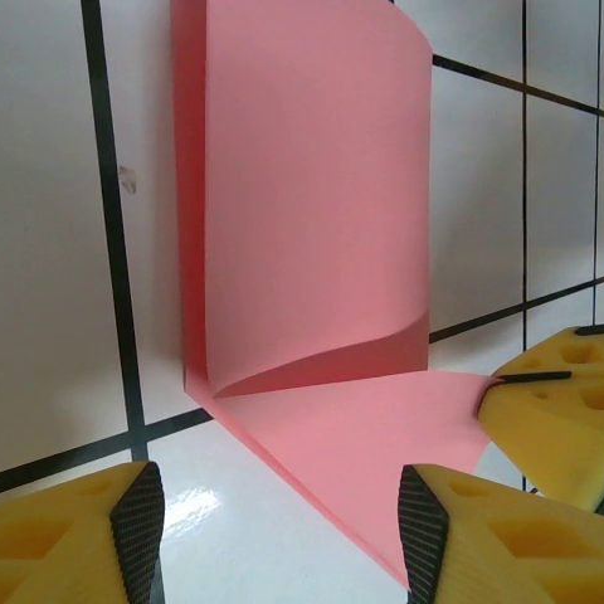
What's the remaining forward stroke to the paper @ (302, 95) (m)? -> 0.078
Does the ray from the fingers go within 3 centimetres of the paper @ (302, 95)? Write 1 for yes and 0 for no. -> 0
